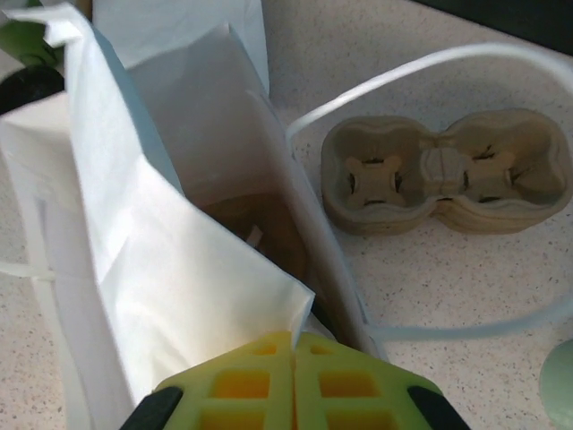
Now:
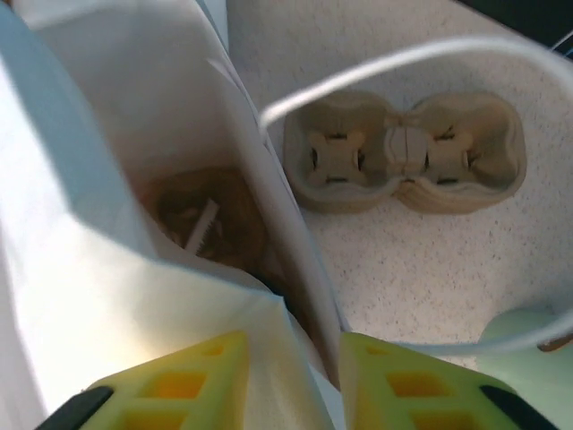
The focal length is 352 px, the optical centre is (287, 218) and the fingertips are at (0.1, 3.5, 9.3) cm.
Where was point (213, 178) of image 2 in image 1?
[257, 205]
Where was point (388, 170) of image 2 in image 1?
[425, 190]
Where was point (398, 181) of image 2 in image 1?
[436, 200]
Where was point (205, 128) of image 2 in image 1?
[247, 155]
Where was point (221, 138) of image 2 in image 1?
[261, 164]
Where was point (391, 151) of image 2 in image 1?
[427, 172]
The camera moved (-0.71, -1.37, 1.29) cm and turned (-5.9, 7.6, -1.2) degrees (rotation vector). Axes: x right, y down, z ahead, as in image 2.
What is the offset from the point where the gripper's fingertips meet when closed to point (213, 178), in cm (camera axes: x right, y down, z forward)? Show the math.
Match in image 1: (257, 205)
Lens distortion: small, but the point shifts too little to triangulate reliably
Depth ≈ 34.0 cm
Right of the camera = (x − centre x) × depth ÷ focal length = (213 − 287) × 34.0 ÷ 352 = -7.1 cm
Down from the camera = (y − centre y) × depth ÷ focal length = (178 − 218) × 34.0 ÷ 352 = -3.9 cm
Offset = (right, down, depth) − fingertips = (-7.1, -3.9, 34.0) − (0.1, 3.5, 9.3) = (-7.2, -7.4, 24.7) cm
Between the fingers? no
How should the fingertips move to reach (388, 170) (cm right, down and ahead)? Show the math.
Match in image 1: (425, 190)
Lens distortion: small
Without the rotation = (425, 190) rotated by (5.9, -7.6, 1.2) degrees = (376, 157)
Disparity in y = 157 − 170 = -13 px
Pixels from centre = 157 − 218 = -61 px
Depth = (focal length × move down − pixels from centre × move ahead) ÷ disparity = (352 × (-1.37) − (-61) × 1.29) ÷ (-13) = (-482.24 − (-78.69)) ÷ (-13) = -403.55 ÷ (-13) = 31.0 cm
Right of the camera = (x − centre x) × depth ÷ focal length = (388 − 287) × 31.0 ÷ 352 = 8.9 cm
Down from the camera = (y − centre y) × depth ÷ focal length = (170 − 218) × 31.0 ÷ 352 = -4.2 cm
Offset = (right, down, depth) − fingertips = (8.9, -4.2, 31.0) − (0.1, 3.5, 9.3) = (8.8, -7.7, 21.7) cm
Between the fingers? no
